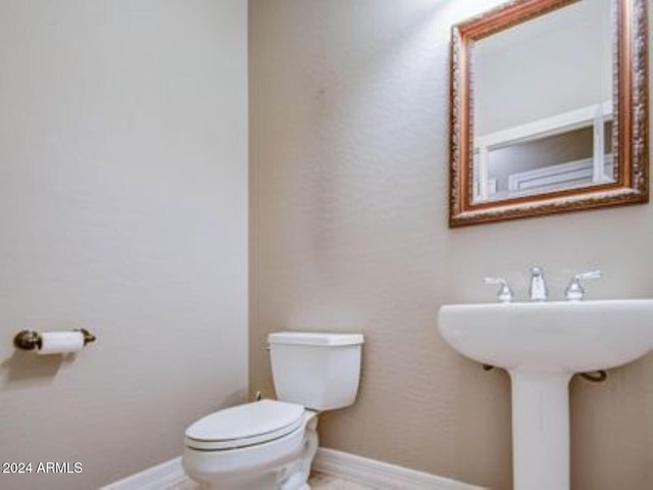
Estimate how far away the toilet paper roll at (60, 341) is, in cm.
135.1
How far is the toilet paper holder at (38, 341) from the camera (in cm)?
132.1
